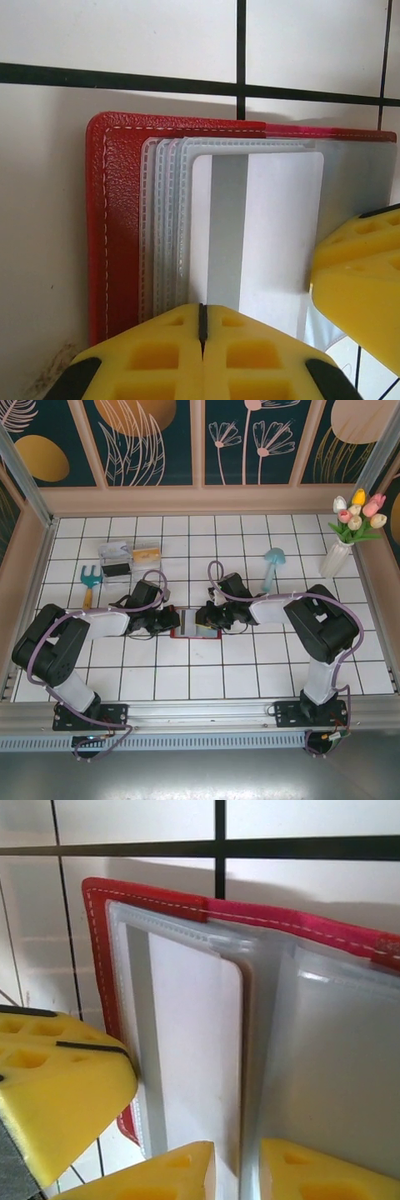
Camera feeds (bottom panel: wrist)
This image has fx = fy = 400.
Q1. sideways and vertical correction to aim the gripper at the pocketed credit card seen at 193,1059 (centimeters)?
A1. left 1.1 centimetres; up 1.8 centimetres

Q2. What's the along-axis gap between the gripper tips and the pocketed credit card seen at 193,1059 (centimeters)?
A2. 1.6 centimetres

